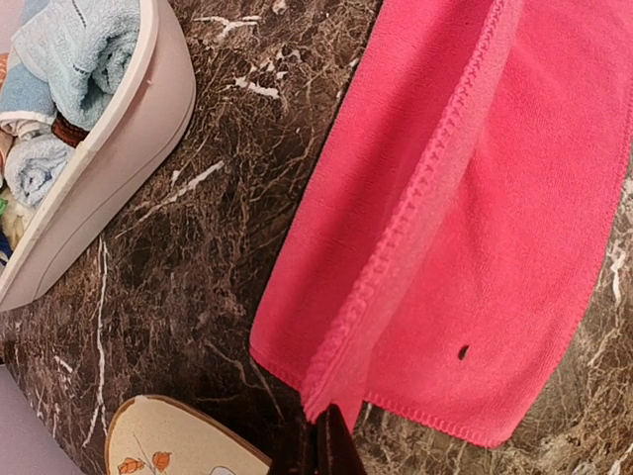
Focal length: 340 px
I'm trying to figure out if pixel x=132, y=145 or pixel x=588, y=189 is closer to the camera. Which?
pixel x=588, y=189
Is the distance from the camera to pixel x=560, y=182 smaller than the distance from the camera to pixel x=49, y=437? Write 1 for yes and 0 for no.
1
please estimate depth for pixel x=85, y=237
225 mm
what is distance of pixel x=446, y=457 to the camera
146 mm
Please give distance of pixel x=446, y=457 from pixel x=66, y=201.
257 mm
